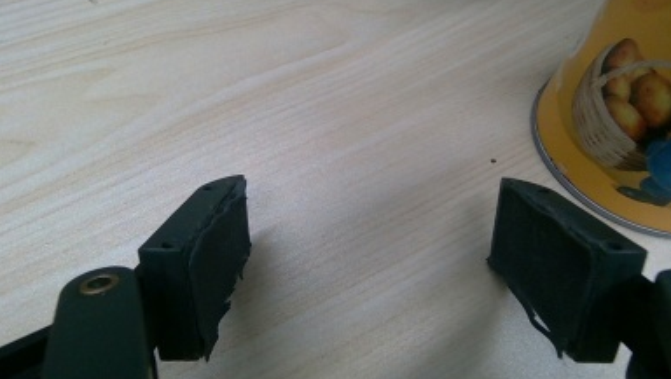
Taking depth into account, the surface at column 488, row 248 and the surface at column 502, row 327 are 0.9in apart.
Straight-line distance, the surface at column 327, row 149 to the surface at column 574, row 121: 3.0in.
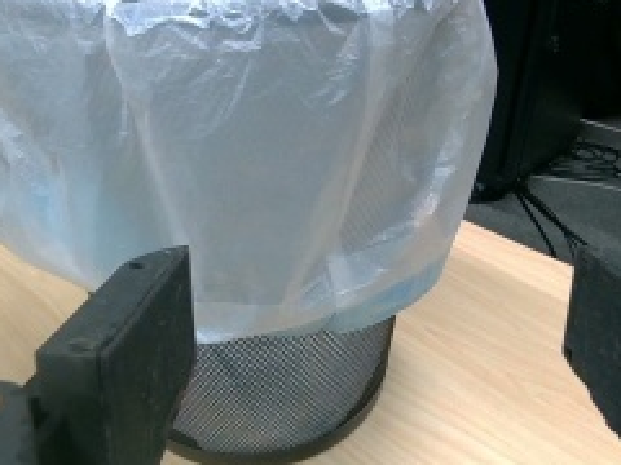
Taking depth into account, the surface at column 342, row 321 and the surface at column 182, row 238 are 3.7in apart.
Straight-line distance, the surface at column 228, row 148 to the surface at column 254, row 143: 0.4in.
